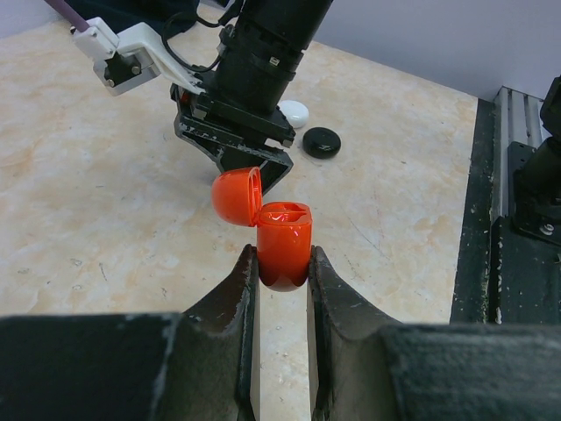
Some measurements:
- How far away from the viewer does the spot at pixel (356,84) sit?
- 58.3 cm
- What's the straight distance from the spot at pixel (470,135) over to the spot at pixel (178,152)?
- 43.2 cm
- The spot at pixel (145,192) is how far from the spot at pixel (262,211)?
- 26.5 cm
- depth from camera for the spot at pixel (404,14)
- 64.7 cm
